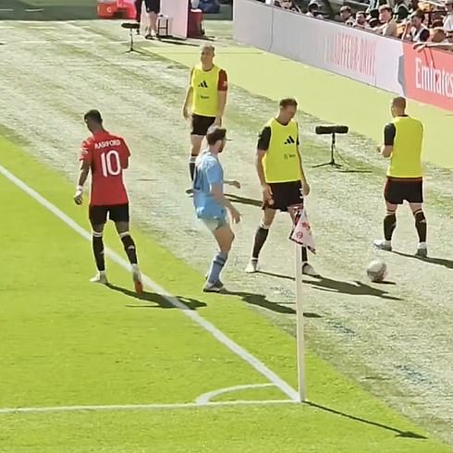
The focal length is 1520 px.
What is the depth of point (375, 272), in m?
18.625
